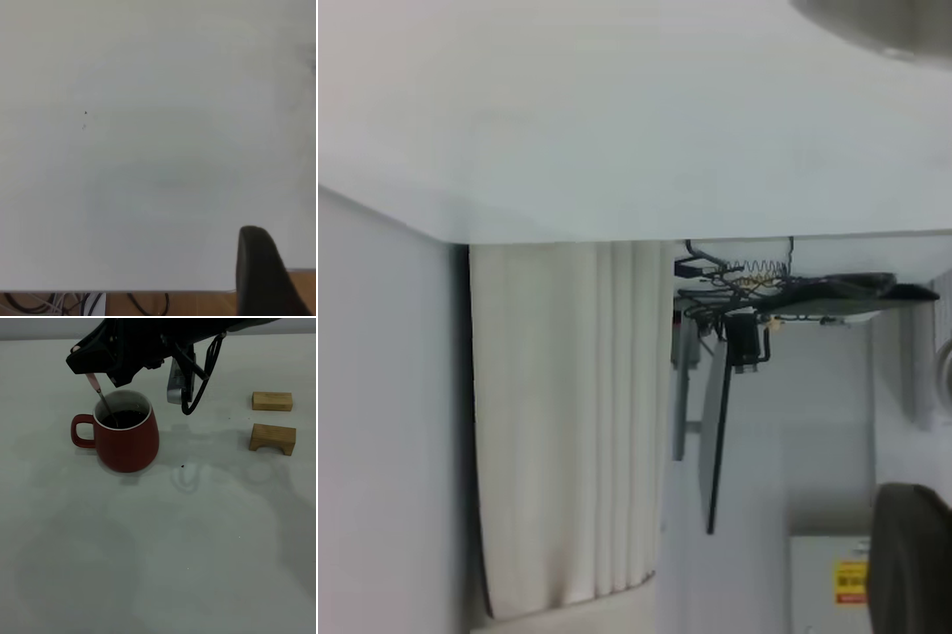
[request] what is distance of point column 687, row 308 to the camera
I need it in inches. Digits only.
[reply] 42.5
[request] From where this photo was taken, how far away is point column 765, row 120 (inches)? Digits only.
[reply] 12.7
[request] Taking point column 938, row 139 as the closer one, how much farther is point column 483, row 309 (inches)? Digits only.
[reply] 9.0
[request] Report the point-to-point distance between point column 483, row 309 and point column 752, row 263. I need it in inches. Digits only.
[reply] 13.3
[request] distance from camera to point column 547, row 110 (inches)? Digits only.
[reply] 12.6
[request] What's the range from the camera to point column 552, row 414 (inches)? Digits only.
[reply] 22.1
